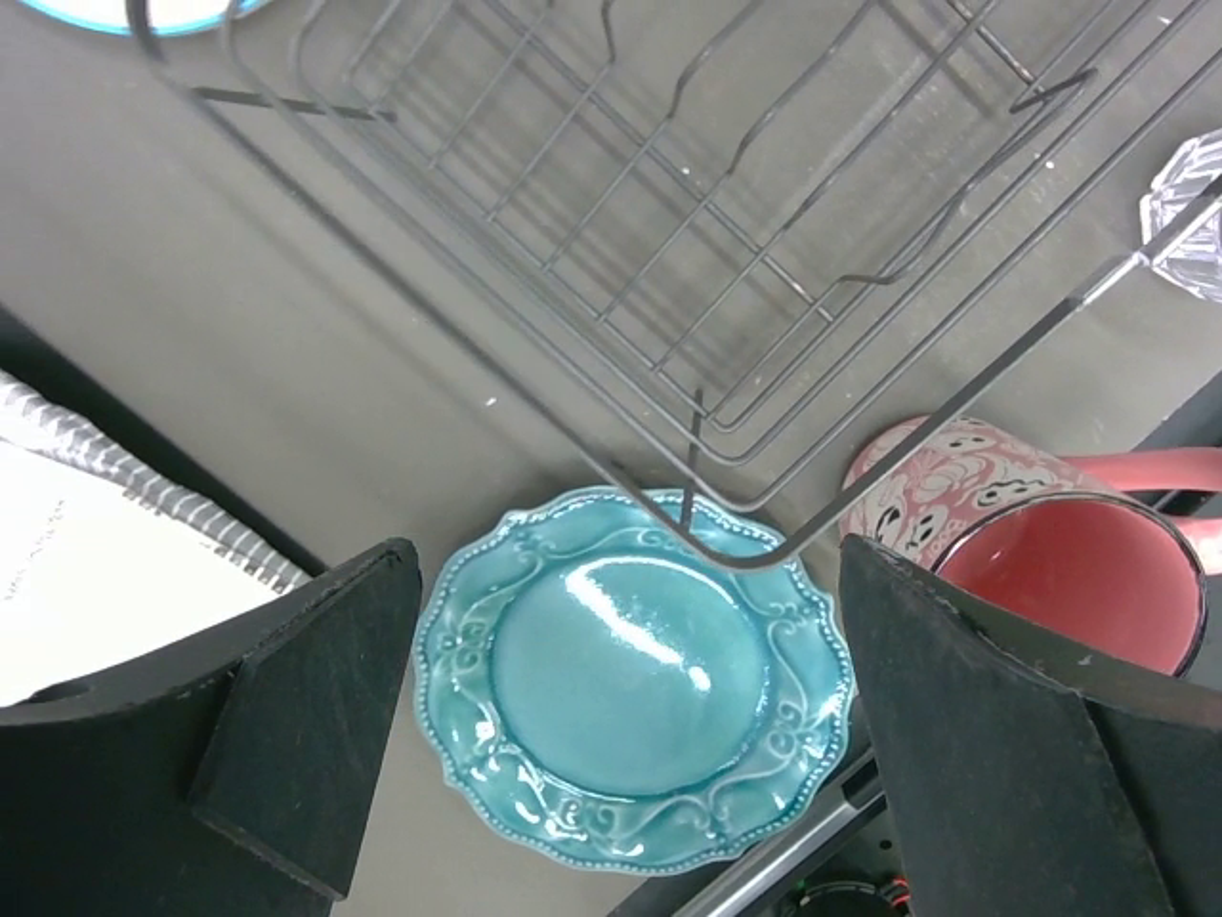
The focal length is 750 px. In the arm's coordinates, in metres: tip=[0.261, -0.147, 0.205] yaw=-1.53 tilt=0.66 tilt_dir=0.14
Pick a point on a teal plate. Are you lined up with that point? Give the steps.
Teal plate: at (640, 698)
Spot straight below the gripper: (665, 411)
Error right in the image ≈ -0.012 m
Error up in the image ≈ -0.141 m
Image right, in the arm's axes = (cos(yaw), sin(yaw)) = (cos(-1.53), sin(-1.53)) = (0.041, -0.999)
Image up, in the arm's axes = (-sin(yaw), cos(yaw)) = (0.999, 0.041)
Move = error right × image right + error up × image up = -0.012 × (0.041, -0.999) + (-0.141) × (0.999, 0.041) = (-0.141, 0.006) m
Goal = tip + move = (0.261, -0.147) + (-0.141, 0.006) = (0.120, -0.141) m
Distance to move = √((-0.141)² + 0.006²) = 0.141 m
Lined up (within 0.02 m)? 0.141 ≥ 0.02, so no
